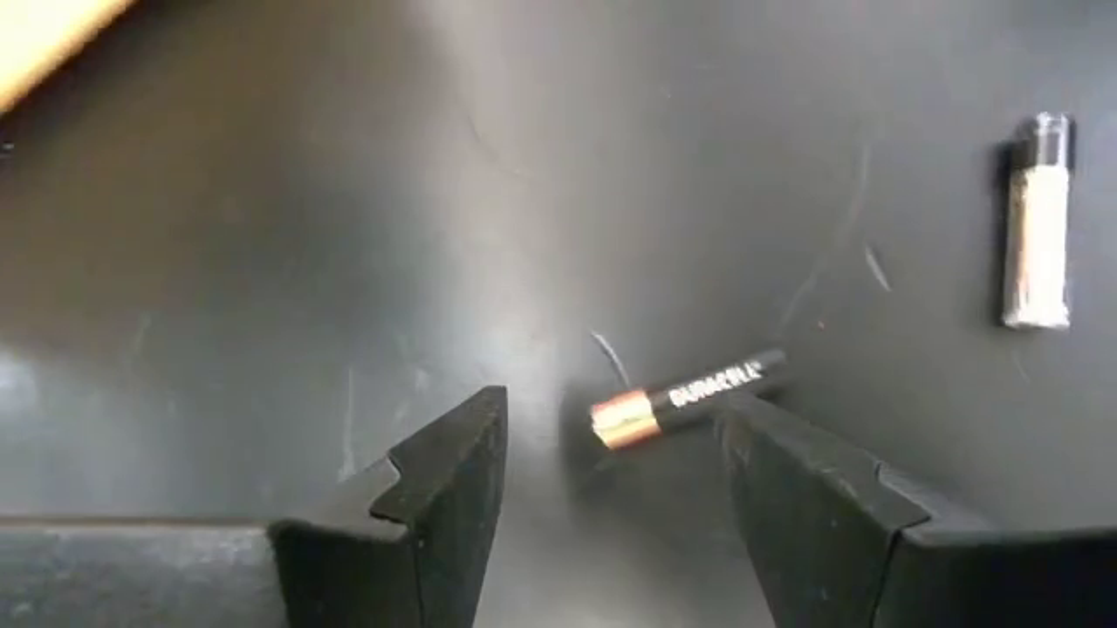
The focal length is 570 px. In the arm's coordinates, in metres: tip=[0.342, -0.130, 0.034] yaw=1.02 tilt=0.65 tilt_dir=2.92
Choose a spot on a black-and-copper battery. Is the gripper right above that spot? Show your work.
Black-and-copper battery: at (686, 396)
Where the gripper would land: (634, 429)
Offset right in the image: about 0.012 m
Offset up in the image: about 0.006 m
Image right, in the arm's axes = (cos(yaw), sin(yaw)) = (cos(1.02), sin(1.02)) = (0.523, 0.852)
Image up, in the arm's axes = (-sin(yaw), cos(yaw)) = (-0.852, 0.523)
Move = offset right * image right + offset up * image up = 0.012 * (0.523, 0.852) + 0.006 * (-0.852, 0.523) = (0.001, 0.013) m
Target = tip + move = (0.342, -0.130) + (0.001, 0.013) = (0.343, -0.117) m
Distance to move = sqrt(0.001^2 + 0.013^2) = 0.013 m
Lined up (within 0.02 m)? 0.013 < 0.02, so yes
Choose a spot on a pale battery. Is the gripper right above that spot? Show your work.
Pale battery: at (1037, 227)
Where the gripper would land: (634, 429)
Offset right in the image: about 0.092 m
Offset up in the image: about 0.043 m
Image right, in the arm's axes = (cos(yaw), sin(yaw)) = (cos(1.02), sin(1.02)) = (0.523, 0.852)
Image up, in the arm's axes = (-sin(yaw), cos(yaw)) = (-0.852, 0.523)
Move = offset right * image right + offset up * image up = 0.092 * (0.523, 0.852) + 0.043 * (-0.852, 0.523) = (0.011, 0.101) m
Target = tip + move = (0.342, -0.130) + (0.011, 0.101) = (0.353, -0.029) m
Distance to move = sqrt(0.011^2 + 0.101^2) = 0.102 m
Lined up (within 0.02 m)? 0.102 >= 0.02, so no
